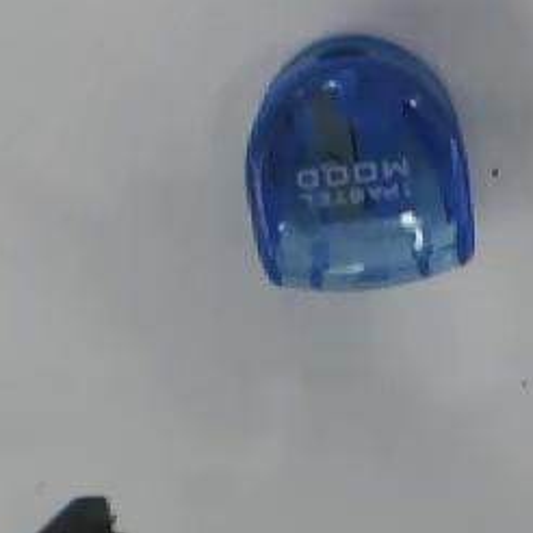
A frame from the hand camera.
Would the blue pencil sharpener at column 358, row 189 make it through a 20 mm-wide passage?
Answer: No
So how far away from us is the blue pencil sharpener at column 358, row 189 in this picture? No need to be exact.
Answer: 0.17 m
